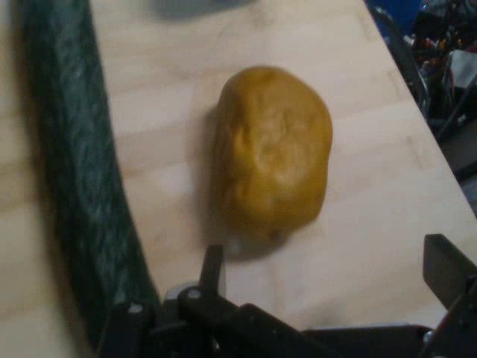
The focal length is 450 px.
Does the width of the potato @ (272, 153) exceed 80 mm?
no

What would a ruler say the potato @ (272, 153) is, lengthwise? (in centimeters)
around 9.6 cm

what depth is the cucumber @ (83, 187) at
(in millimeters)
Looks like 207 mm.

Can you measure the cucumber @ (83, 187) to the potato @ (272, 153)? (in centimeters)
Looks like 8.9 cm.

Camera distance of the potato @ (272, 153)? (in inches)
The depth is 8.4 in.

